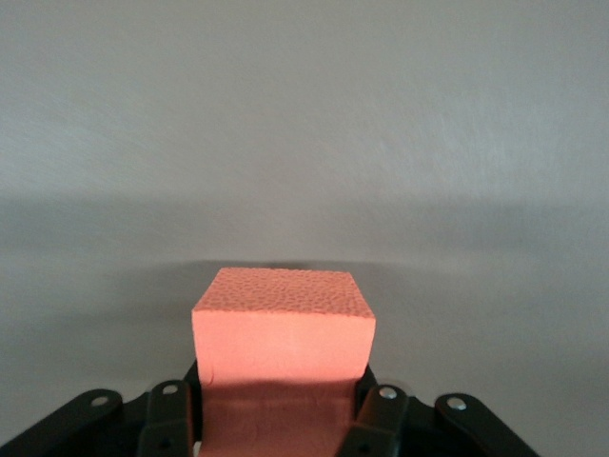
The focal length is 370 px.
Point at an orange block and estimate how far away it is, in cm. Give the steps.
Position in the image: (284, 337)
Endpoints: (198, 362), (366, 362)
Size in pixels = 366 − 198 = 168 px
Actual size ≈ 5.5 cm
Depth = focal length × actual size ÷ size in pixels = 370 × 5.5 ÷ 168 = 12.1 cm
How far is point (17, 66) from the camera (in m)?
0.190
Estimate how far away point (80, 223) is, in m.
0.203
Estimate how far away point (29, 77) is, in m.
0.191
